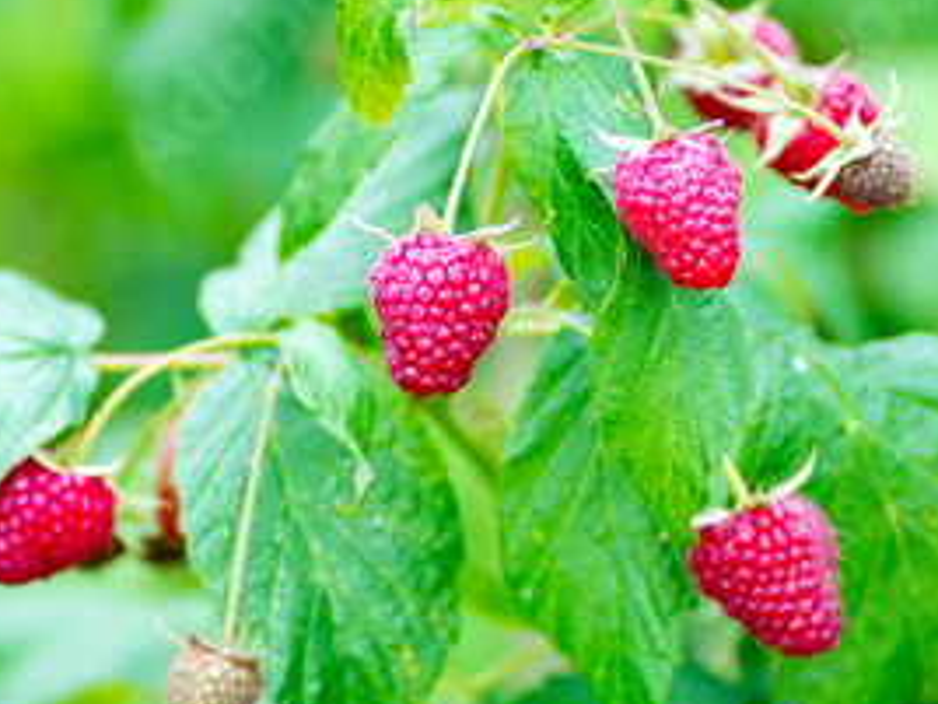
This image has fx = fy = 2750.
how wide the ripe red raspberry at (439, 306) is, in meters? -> Roughly 0.016 m.
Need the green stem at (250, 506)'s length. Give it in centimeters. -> Roughly 3.8 cm.
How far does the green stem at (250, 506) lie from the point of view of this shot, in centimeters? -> Roughly 36.3 cm.
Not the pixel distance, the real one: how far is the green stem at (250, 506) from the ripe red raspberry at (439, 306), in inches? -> Roughly 1.7 in.
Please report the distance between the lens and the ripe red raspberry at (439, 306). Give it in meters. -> Roughly 0.337 m.
